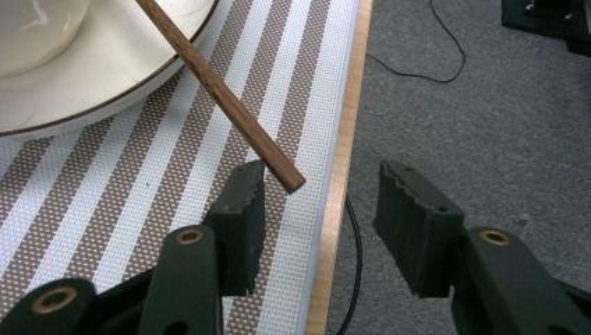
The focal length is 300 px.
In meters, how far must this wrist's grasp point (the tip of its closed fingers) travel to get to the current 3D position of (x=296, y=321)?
0.05

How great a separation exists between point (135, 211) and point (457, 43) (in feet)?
3.85

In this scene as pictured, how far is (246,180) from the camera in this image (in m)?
0.09

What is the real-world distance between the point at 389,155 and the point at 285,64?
29.48 inches

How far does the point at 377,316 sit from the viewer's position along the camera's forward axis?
2.329 ft

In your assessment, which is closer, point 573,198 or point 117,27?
point 117,27

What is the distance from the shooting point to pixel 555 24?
3.459 ft

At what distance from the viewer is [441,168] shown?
85.2cm

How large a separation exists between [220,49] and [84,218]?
4.17 inches

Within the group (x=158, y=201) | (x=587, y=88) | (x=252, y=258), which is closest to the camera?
(x=252, y=258)

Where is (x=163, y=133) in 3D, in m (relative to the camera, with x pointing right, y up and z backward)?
(-0.063, 0.016, -0.145)

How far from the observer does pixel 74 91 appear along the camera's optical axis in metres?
0.14

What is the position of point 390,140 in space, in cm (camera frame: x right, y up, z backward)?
(27.9, 7.7, -87.7)

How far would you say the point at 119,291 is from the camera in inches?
2.45

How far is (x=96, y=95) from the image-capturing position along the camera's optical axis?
14.0 centimetres

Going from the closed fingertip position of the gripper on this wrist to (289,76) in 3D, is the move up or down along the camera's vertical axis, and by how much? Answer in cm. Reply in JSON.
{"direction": "up", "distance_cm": 5.5}

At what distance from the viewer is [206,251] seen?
64 millimetres

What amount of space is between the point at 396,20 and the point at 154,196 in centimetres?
113.4

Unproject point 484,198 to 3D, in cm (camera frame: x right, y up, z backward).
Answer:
(52.0, -8.8, -82.4)

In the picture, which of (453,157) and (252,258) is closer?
(252,258)

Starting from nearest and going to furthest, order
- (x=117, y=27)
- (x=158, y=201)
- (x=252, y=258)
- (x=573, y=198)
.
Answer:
1. (x=252, y=258)
2. (x=158, y=201)
3. (x=117, y=27)
4. (x=573, y=198)

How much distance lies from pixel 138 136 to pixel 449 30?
1.18 metres

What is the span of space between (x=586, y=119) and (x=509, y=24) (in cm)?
39.9

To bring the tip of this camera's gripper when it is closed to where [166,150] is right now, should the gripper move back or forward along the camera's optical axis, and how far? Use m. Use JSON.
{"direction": "forward", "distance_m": 0.029}

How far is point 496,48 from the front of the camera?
1.03 m

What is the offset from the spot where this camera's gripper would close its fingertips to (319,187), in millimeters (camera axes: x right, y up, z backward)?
(3, -3, -25)

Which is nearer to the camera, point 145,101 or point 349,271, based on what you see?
point 145,101
